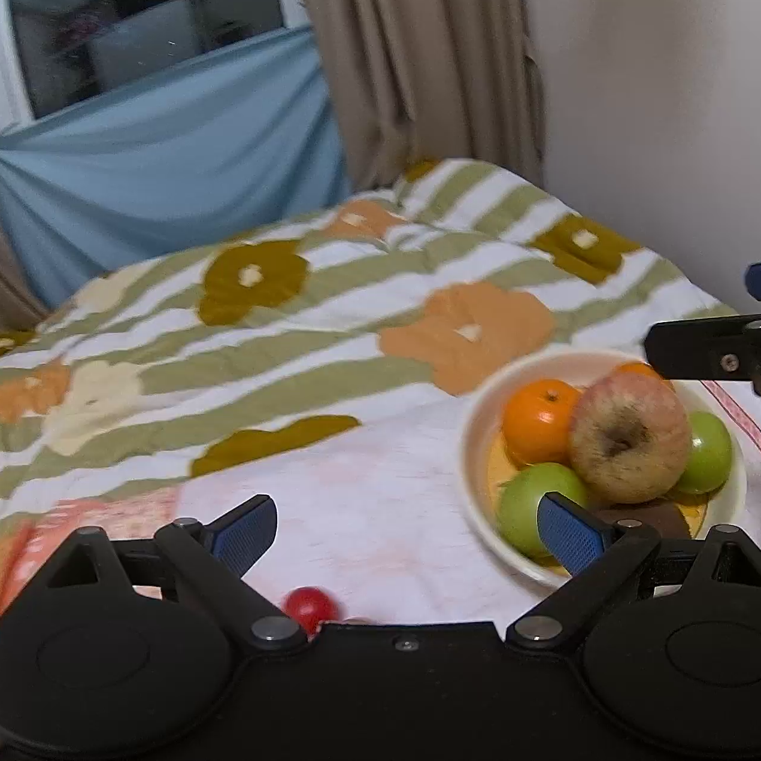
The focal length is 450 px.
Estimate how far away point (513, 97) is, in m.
1.127
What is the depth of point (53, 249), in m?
1.065
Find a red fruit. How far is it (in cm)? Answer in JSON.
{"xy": [306, 605], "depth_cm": 22.5}
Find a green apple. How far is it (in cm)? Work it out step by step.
Position in the image: (523, 491)
Opposite edges: (509, 543), (566, 466)
Span in pixels = √((566 - 509)² + (543 - 466)²) = 96 px
Actual span ≈ 5.1 cm
Depth = focal length · actual span / span in pixels = 450 · 5.1 / 96 = 23.9 cm
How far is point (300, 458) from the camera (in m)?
0.337
